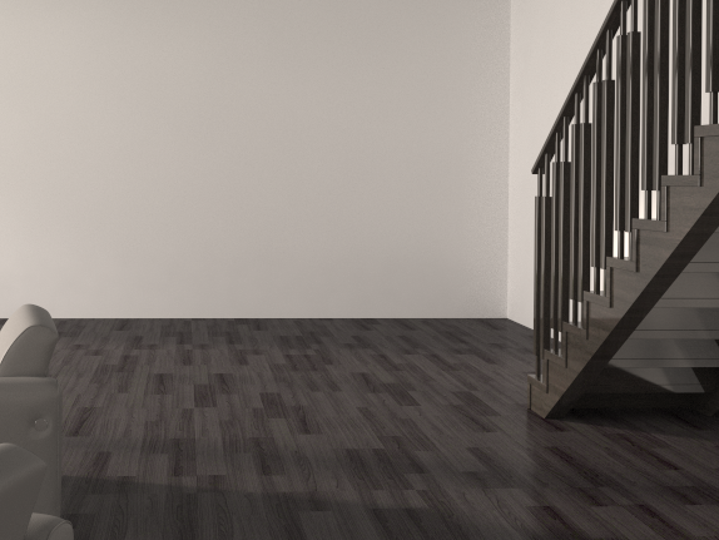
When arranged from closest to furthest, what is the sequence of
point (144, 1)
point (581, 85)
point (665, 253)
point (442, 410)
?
1. point (665, 253)
2. point (581, 85)
3. point (442, 410)
4. point (144, 1)

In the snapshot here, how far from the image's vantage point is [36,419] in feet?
11.7

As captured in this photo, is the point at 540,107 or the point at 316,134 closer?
the point at 540,107

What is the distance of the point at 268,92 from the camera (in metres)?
9.42

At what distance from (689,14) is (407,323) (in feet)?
18.2

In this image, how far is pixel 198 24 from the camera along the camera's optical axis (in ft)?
30.5

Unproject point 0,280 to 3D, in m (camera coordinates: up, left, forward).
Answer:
(-0.09, 3.02, 9.21)

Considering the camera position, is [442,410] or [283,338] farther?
[283,338]

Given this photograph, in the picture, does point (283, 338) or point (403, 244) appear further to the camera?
point (403, 244)

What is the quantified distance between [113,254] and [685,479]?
5835mm

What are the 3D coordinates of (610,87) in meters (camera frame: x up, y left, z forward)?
(0.81, -1.10, 4.91)

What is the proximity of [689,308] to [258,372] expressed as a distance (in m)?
2.77

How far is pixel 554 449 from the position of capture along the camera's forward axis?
16.9ft

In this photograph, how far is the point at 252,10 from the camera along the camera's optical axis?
9344 mm

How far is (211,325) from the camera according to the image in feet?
29.8

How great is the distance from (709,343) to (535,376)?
2.96ft

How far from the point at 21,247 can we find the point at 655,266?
6.24 metres

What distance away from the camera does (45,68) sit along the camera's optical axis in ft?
29.9

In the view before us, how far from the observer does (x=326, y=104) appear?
951cm

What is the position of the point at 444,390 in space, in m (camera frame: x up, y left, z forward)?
(-0.68, -0.48, 6.50)

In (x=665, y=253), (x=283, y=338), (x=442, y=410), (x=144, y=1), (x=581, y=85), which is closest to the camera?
(x=665, y=253)

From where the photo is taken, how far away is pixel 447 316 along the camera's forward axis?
983cm

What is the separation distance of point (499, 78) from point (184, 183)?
2896mm
